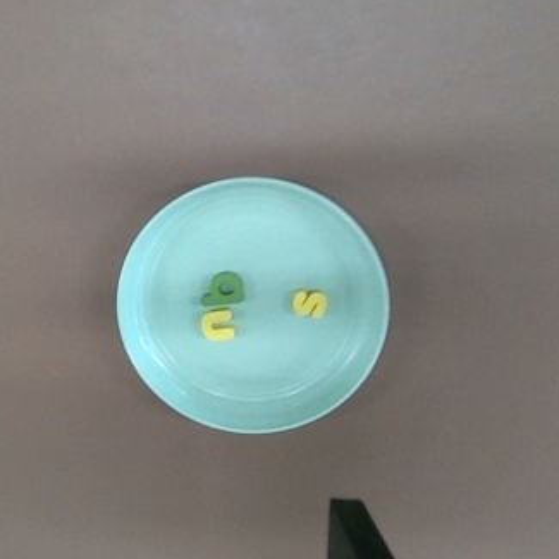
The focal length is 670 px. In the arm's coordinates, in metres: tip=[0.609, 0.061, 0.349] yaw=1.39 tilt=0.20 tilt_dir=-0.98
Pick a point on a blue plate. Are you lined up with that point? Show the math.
Blue plate: pixel (231, 337)
Spot straight below the gripper: (229, 236)
Error right in the picture ≈ 0.002 m
Error up in the picture ≈ -0.079 m
Picture right, in the arm's axes = (cos(yaw), sin(yaw)) = (cos(1.39), sin(1.39)) = (0.180, 0.984)
Picture up, in the arm's axes = (-sin(yaw), cos(yaw)) = (-0.984, 0.180)
Move = error right × picture right + error up × picture up = 0.002 × (0.180, 0.984) + (-0.079) × (-0.984, 0.180) = (0.078, -0.012) m
Target = tip + move = (0.609, 0.061) + (0.078, -0.012) = (0.687, 0.049) m
Distance to move = √(0.078² + (-0.012)²) = 0.079 m
Lined up (within 0.02 m)? 0.079 ≥ 0.02, so no
